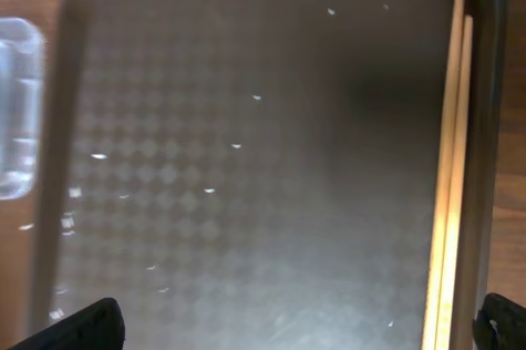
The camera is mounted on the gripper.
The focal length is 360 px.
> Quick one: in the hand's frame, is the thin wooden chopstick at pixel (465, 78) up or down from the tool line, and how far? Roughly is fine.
up 5 centimetres
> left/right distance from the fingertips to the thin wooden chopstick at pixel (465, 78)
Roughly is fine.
right 10 centimetres
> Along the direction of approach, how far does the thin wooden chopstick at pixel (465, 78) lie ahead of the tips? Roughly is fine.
15 centimetres
